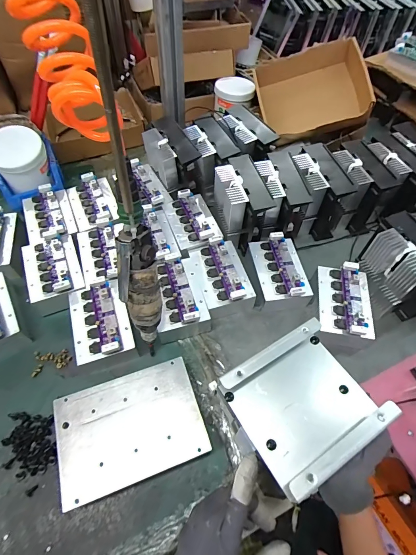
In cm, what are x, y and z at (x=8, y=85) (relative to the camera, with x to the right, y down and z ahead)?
(-49.1, -47.2, 74.8)

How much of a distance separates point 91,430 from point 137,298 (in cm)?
16.7

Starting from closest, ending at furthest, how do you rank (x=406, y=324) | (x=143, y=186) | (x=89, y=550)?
(x=89, y=550) → (x=406, y=324) → (x=143, y=186)

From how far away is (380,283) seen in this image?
0.50 m

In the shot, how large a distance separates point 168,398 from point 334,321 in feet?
0.88

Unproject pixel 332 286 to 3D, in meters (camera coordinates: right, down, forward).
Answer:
(0.201, 0.015, 0.492)

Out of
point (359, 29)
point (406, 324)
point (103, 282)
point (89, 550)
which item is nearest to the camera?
point (89, 550)

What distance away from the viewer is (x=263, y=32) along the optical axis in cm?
98.4

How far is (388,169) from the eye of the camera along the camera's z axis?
53.0cm

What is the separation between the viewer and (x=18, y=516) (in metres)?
0.35

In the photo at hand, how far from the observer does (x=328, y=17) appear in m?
0.93

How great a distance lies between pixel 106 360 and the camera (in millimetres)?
463

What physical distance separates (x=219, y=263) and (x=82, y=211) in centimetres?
27.7

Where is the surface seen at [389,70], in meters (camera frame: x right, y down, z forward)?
(0.448, -0.513, 0.751)

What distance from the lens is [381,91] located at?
30.94 inches

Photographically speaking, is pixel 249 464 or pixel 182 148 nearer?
pixel 249 464

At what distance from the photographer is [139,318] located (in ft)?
1.27

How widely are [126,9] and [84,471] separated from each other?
1.06 meters

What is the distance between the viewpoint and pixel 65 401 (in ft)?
1.24

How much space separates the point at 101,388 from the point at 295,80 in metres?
0.75

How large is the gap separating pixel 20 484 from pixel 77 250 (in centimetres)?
33.1

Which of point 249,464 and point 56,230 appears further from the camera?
point 56,230

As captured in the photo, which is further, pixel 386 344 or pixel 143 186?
pixel 143 186
